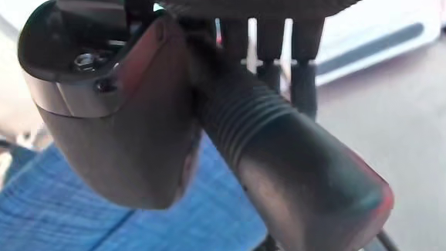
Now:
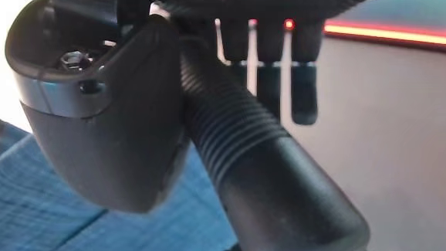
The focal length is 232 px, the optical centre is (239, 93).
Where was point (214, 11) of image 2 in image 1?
on the gripper
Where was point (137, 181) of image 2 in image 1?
on the gripper
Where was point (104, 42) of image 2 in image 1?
moved
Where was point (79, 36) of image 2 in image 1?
on the gripper
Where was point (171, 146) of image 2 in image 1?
on the gripper
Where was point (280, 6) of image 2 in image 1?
on the gripper
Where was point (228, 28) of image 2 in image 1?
on the gripper
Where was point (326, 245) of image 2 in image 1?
on the gripper
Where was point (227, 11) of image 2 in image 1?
on the gripper
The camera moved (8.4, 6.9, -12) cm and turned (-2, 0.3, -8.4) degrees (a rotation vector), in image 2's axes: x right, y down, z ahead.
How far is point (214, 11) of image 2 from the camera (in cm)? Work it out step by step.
Match in image 1: it moves with the camera, so can't triangulate
Depth by eye ~ 7.2 cm
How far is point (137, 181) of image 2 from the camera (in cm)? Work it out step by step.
Match in image 1: it moves with the camera, so can't triangulate
Depth by eye ~ 7.2 cm
